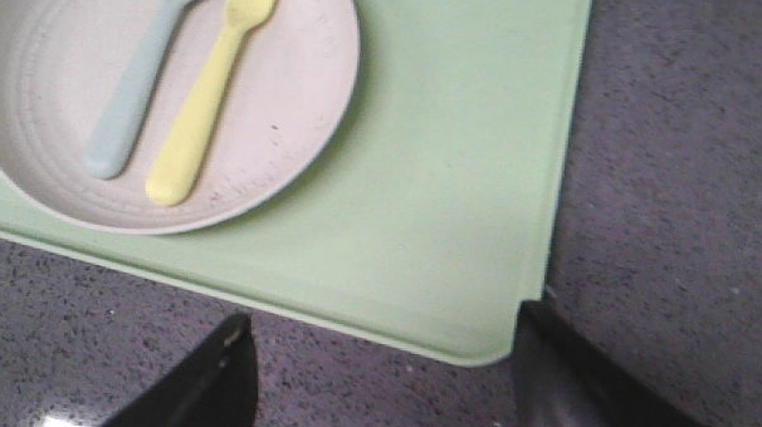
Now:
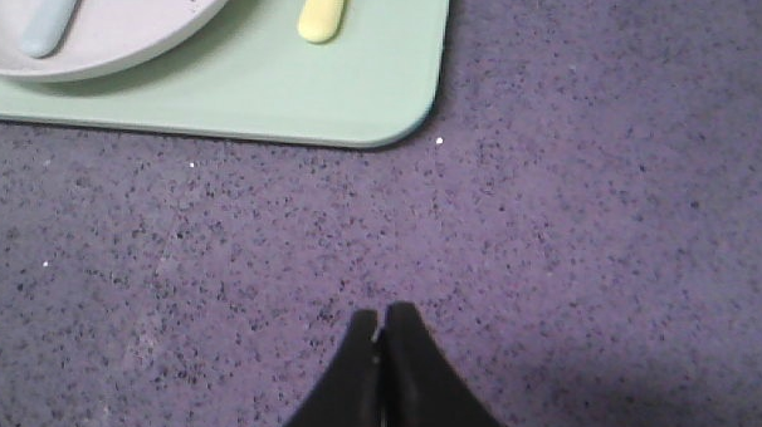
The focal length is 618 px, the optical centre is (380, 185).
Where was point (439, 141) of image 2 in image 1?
hidden
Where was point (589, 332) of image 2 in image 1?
out of view
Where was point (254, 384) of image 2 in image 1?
out of view
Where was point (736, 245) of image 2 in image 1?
out of view
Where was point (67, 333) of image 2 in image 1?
out of view
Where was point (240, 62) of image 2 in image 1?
[324, 216]
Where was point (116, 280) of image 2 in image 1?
out of view
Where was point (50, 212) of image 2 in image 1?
[116, 378]
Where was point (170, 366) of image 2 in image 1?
out of view
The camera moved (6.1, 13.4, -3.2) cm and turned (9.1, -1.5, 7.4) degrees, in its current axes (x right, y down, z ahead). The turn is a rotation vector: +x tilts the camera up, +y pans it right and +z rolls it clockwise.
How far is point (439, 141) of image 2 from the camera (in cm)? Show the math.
Same point in image 1: hidden, so can't triangulate
Depth ~ 30.0 cm
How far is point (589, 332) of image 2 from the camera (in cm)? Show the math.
Same point in image 1: out of view, so can't triangulate
Depth ~ 25.0 cm
